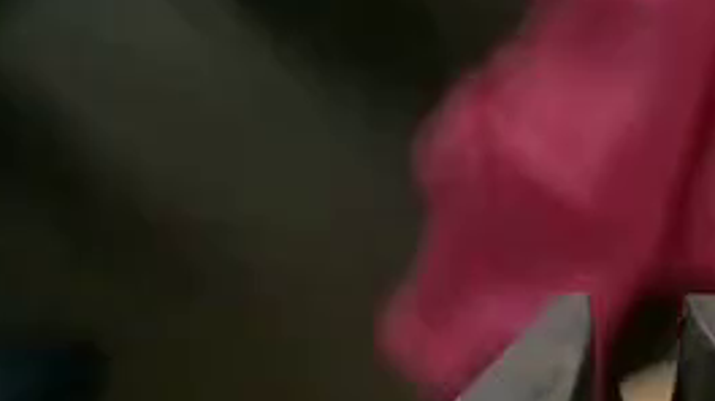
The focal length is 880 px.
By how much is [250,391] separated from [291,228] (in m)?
0.080

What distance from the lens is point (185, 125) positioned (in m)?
0.521

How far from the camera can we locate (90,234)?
520 millimetres

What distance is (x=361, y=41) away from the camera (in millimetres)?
482

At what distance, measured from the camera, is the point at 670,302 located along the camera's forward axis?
0.335m

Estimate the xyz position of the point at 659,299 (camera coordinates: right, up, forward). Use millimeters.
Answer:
(119, -40, 336)

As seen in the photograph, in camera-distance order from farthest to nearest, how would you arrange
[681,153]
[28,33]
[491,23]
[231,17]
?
[28,33] > [231,17] > [491,23] > [681,153]

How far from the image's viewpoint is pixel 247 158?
0.486 metres

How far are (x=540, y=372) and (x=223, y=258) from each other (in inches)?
15.51

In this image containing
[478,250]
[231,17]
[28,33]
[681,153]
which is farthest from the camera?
[28,33]

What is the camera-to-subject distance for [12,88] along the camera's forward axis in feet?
2.012

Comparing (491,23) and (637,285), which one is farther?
(491,23)

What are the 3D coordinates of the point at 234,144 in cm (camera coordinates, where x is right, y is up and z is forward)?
(-6.2, 3.0, 49.6)

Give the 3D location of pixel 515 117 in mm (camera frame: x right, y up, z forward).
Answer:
(67, 35, 365)

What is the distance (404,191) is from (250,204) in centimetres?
8.8

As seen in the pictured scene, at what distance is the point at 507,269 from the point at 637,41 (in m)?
0.106

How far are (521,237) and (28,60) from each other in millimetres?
390

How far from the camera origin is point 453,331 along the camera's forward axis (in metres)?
0.373

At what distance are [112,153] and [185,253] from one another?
0.314ft

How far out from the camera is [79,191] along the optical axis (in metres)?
0.540

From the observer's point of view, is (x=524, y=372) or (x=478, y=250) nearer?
(x=524, y=372)

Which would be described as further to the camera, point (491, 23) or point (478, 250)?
point (491, 23)

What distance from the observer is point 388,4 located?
0.484 m
